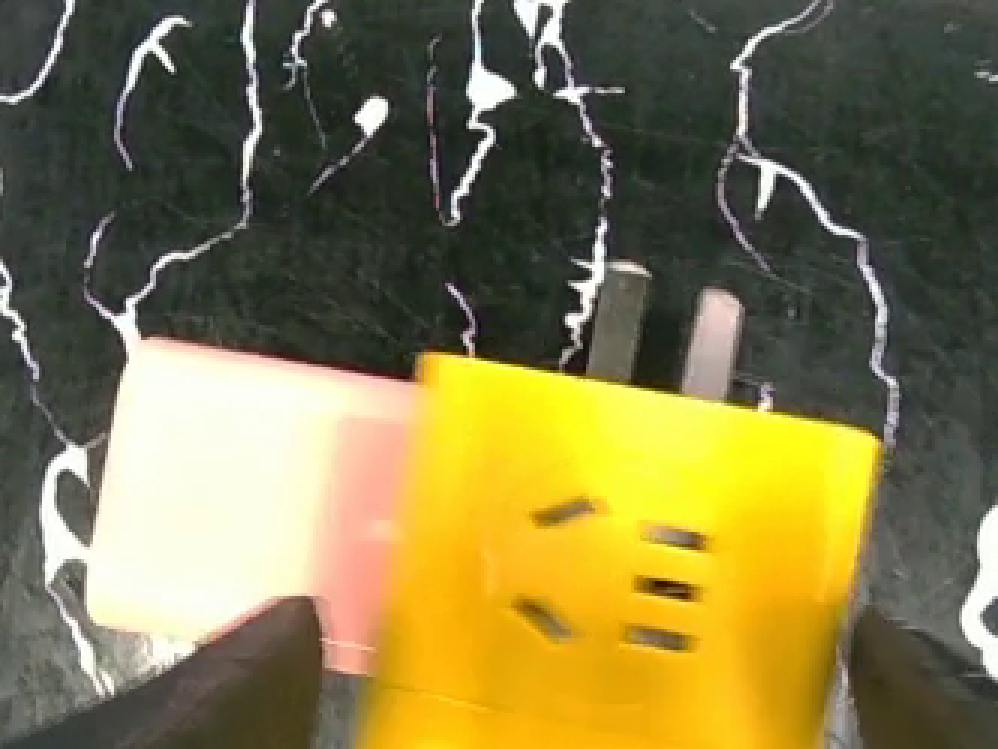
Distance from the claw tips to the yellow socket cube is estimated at 0.6 centimetres.
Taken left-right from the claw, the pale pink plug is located 4.6 centimetres left.
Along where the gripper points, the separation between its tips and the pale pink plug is 1.4 centimetres.
